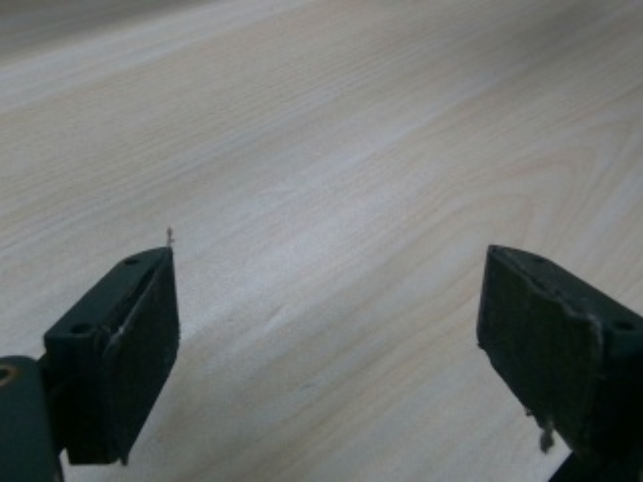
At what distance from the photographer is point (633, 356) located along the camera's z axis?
0.07 meters

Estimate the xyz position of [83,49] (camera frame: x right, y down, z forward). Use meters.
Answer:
(-0.091, -0.074, 0.161)

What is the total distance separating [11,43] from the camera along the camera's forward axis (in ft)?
0.51

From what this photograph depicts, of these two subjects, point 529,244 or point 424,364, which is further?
point 529,244

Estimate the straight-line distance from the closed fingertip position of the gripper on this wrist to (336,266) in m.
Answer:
0.03

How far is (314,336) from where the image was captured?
12.8 cm

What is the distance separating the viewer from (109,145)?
14.4 centimetres

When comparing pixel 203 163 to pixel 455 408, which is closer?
pixel 455 408

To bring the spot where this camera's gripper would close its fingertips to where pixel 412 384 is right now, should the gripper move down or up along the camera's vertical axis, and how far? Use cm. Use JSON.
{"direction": "down", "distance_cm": 3.4}

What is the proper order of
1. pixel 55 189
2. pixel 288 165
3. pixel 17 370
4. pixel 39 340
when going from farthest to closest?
pixel 288 165
pixel 55 189
pixel 39 340
pixel 17 370

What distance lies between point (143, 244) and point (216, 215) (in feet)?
0.08

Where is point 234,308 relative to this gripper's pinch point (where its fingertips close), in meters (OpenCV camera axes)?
(-0.028, 0.012, 0.013)

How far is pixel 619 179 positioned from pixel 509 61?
0.237ft

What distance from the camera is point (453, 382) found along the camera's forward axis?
0.13 meters

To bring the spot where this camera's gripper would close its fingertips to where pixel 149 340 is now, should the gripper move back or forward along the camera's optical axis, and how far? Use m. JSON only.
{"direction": "back", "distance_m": 0.038}

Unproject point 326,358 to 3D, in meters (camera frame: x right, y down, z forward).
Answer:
(0.001, 0.034, 0.126)

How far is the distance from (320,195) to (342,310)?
41mm

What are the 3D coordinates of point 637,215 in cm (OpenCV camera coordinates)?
(12.4, -1.0, 17.7)

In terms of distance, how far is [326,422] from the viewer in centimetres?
11.8

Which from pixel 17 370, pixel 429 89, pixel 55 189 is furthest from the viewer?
pixel 429 89

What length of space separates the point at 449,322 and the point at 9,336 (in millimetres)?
126

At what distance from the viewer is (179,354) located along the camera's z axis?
0.386 feet

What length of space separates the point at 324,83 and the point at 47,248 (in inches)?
4.66

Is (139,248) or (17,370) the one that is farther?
(139,248)

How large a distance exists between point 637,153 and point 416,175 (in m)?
0.11

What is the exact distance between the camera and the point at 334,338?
129mm

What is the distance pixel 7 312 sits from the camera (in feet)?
0.37
